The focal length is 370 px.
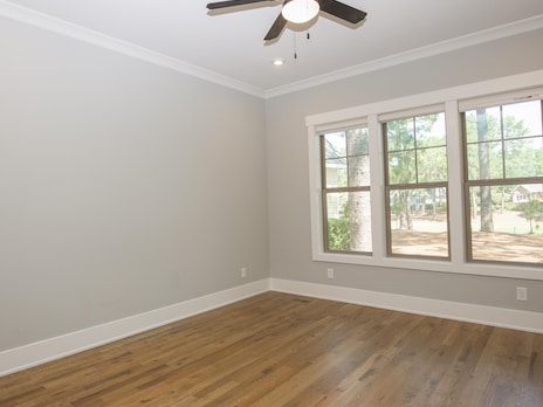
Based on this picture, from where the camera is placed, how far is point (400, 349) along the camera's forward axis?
128 inches

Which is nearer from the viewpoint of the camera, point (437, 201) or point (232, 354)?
point (232, 354)

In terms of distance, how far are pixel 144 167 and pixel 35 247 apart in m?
1.27

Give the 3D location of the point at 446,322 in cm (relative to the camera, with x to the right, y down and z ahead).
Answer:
(178, 121, 391)

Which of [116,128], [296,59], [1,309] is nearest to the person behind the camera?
[1,309]

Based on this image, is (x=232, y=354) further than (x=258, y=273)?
No

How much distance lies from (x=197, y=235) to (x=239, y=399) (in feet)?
7.23

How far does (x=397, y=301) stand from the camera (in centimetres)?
435

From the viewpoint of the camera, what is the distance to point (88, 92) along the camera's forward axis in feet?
10.9

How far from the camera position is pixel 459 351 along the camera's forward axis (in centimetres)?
319

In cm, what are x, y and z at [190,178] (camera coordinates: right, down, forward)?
(-96, -30, 427)

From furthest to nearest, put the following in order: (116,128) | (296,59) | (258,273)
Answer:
1. (258,273)
2. (296,59)
3. (116,128)

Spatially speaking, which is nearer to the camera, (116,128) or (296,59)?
(116,128)

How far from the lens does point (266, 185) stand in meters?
5.39

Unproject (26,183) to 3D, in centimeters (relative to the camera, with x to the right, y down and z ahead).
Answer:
(-201, -17, 291)

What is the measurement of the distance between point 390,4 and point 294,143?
2321 mm

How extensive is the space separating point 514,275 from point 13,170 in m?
4.57

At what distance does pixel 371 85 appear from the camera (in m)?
4.48

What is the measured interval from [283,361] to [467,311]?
2.13 metres

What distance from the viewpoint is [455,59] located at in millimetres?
3937

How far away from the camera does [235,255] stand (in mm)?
4858

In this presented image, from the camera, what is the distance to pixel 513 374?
109 inches

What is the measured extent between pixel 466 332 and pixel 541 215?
1346 mm
